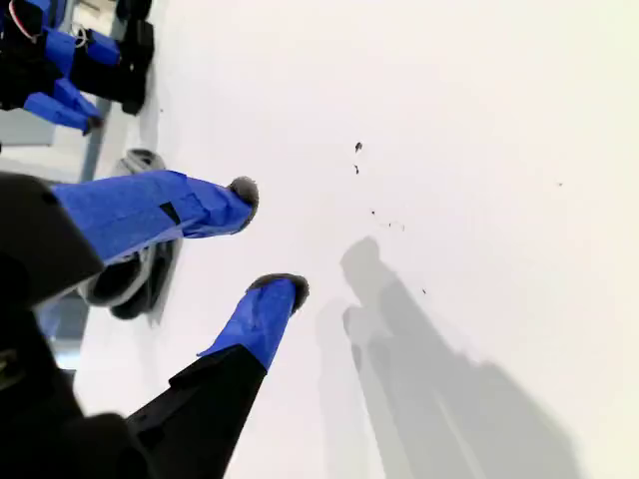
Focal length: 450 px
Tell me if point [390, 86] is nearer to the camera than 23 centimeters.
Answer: yes
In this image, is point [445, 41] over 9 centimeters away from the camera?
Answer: yes
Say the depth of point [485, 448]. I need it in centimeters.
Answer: Looks like 10.7 centimeters.
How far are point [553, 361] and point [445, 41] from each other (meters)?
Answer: roughly 0.096 meters
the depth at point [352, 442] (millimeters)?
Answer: I'd say 147 millimeters.
